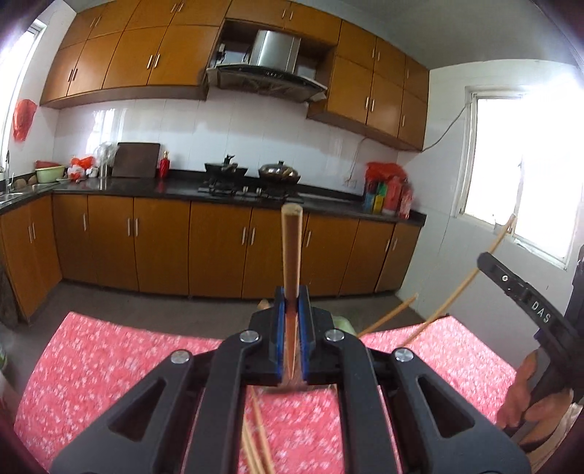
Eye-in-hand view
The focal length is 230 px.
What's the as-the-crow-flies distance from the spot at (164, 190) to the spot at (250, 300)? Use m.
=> 1.0 metres
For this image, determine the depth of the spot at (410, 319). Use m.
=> 1.7 metres
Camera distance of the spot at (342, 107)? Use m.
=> 1.5 metres
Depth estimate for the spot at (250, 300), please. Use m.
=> 1.6 metres
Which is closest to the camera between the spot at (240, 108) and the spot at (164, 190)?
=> the spot at (164, 190)
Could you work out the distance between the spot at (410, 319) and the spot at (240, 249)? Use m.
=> 1.5 metres
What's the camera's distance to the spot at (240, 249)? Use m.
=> 1.4 metres
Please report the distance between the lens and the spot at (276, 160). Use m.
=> 1.8 metres
